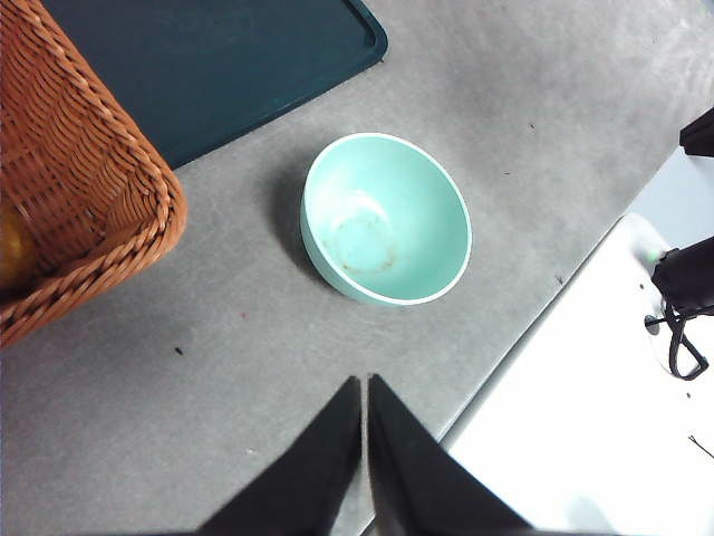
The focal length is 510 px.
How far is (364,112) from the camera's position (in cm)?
41.8

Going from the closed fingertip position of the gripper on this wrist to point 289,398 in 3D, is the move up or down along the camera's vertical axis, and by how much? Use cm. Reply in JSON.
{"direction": "down", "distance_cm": 5.1}

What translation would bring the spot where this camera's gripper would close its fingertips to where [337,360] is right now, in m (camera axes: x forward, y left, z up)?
(0.213, 0.020, -0.031)

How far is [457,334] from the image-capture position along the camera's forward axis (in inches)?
15.13

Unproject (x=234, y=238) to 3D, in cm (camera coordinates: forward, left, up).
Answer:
(33.4, 8.6, 2.0)

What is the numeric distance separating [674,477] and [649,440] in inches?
1.45

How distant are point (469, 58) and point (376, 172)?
0.207 meters

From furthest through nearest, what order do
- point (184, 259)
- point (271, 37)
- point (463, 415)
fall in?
point (271, 37)
point (463, 415)
point (184, 259)

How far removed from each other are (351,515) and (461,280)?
0.189 m

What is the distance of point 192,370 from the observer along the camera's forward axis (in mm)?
296

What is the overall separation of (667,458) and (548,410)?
0.422ft

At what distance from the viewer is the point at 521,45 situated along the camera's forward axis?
21.27 inches

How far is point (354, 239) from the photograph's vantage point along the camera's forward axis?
374mm

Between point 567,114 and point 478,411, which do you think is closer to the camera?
point 478,411

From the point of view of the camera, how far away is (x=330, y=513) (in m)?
0.079

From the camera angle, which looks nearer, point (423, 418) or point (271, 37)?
point (423, 418)

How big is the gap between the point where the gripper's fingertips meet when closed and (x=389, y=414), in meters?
0.024

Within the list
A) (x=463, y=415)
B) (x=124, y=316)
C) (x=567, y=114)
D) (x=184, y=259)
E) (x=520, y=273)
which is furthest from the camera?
(x=567, y=114)

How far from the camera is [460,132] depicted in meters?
0.457

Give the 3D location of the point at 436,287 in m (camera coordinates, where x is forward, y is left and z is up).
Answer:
(0.327, -0.046, -0.012)

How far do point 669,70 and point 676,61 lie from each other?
1.28 inches

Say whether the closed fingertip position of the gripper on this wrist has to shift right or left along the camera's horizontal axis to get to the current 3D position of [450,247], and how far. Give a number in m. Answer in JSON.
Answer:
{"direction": "right", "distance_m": 0.057}

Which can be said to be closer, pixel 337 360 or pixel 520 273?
pixel 337 360

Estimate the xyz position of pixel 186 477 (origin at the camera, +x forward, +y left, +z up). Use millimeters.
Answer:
(277, 97, -114)

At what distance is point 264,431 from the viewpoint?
11.88 inches

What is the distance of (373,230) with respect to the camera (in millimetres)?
384

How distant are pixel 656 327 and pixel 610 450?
0.443 ft
